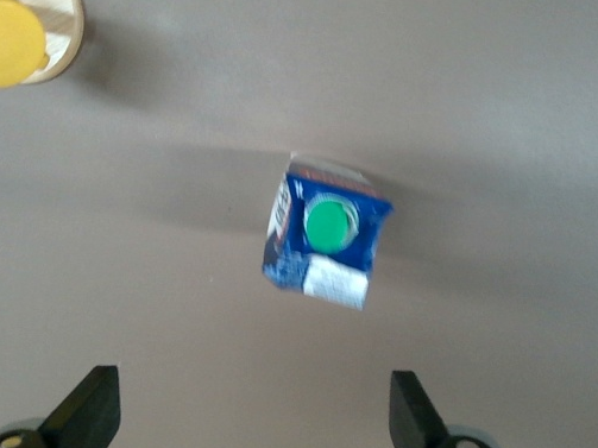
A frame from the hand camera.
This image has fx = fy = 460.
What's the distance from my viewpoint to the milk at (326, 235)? The depth is 283mm.
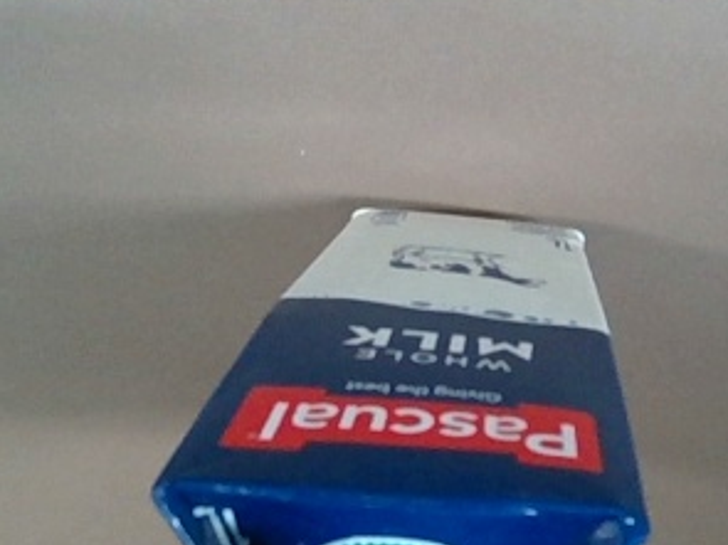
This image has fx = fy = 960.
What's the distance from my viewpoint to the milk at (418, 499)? The depth is 127mm.
